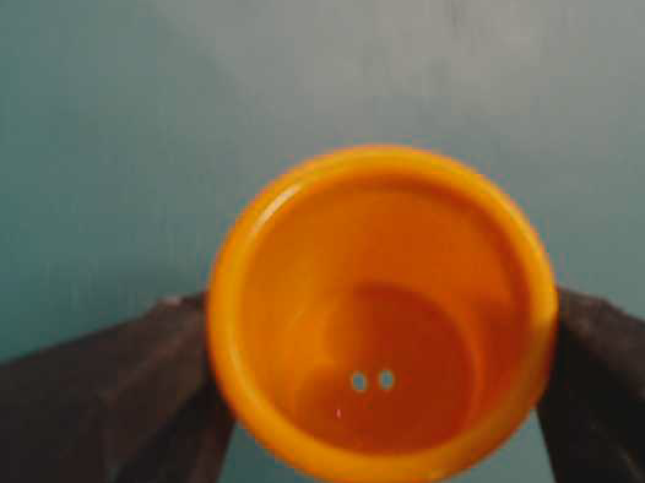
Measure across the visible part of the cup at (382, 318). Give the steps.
Physical size ≈ 5.5 cm
Edges: (210, 287), (551, 349)
Size in the image = √((551 - 210)² + (349 - 287)²) = 347 px
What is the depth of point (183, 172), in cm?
26.6
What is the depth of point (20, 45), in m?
0.289
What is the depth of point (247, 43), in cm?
28.6
